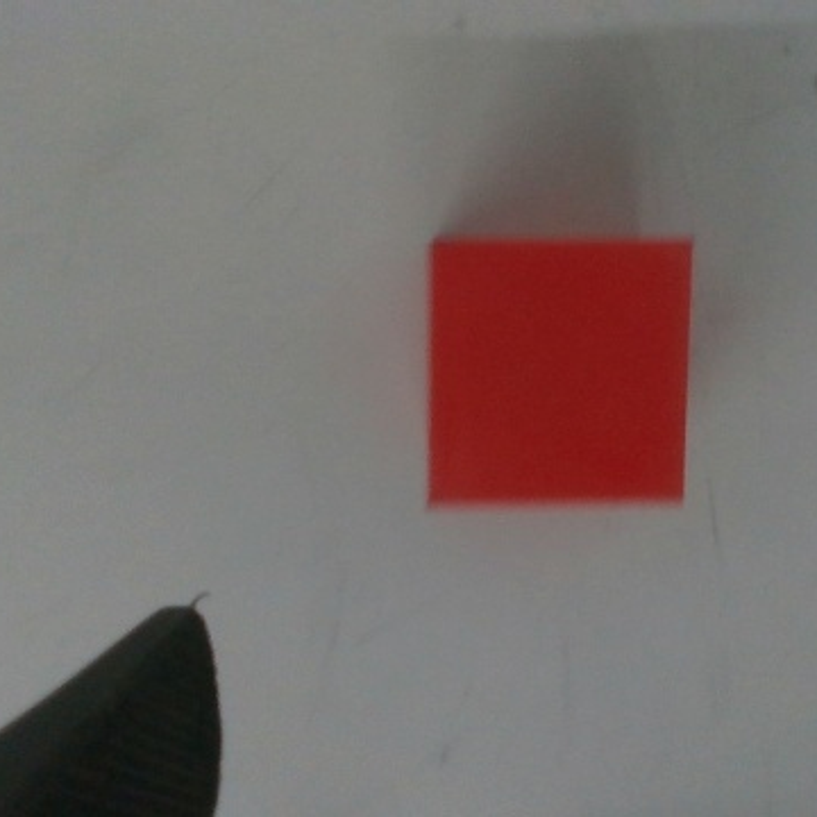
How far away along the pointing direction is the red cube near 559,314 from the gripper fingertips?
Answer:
~84 millimeters
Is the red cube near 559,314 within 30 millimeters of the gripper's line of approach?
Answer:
yes
